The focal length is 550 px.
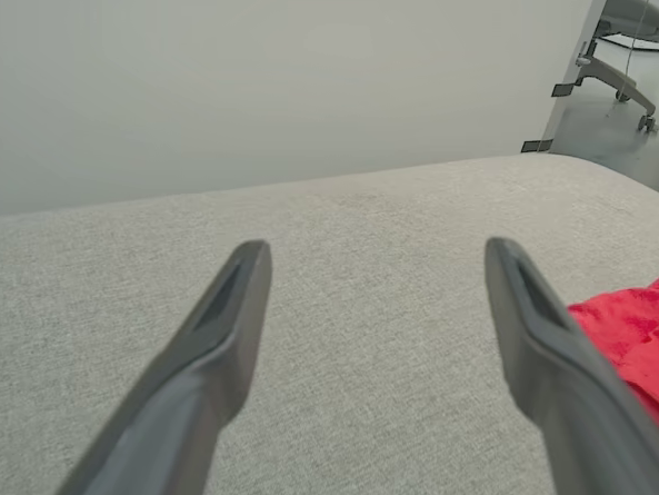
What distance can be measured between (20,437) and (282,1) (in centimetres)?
43.1

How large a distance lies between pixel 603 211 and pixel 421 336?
0.941 feet

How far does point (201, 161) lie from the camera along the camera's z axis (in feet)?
1.870

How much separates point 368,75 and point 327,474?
481 mm

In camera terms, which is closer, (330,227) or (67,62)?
(330,227)

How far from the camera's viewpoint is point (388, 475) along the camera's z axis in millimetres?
223

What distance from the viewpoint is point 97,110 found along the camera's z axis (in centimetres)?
48.9

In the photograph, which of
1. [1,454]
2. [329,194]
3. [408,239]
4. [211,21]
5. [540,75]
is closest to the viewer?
[1,454]

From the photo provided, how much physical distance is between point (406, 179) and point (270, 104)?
0.173m

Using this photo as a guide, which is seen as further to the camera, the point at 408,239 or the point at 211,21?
the point at 211,21

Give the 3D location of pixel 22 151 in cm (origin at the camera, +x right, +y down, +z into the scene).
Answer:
(-26.8, -8.4, 48.1)

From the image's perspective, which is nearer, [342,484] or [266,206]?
[342,484]

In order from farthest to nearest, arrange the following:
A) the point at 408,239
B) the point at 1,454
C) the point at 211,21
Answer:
1. the point at 211,21
2. the point at 408,239
3. the point at 1,454

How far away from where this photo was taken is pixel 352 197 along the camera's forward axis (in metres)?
0.440

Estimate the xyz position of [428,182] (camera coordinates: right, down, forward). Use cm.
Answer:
(9.1, -6.0, 49.0)

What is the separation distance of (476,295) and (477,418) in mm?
98

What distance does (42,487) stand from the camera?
7.94 inches

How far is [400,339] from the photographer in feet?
0.953

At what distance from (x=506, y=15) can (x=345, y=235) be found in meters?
0.451

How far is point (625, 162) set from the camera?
1750 millimetres

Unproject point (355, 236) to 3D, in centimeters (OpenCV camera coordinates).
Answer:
(1.8, -0.8, 37.6)

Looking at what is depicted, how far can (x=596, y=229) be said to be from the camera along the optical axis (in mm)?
443

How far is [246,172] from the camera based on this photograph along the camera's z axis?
23.70 inches
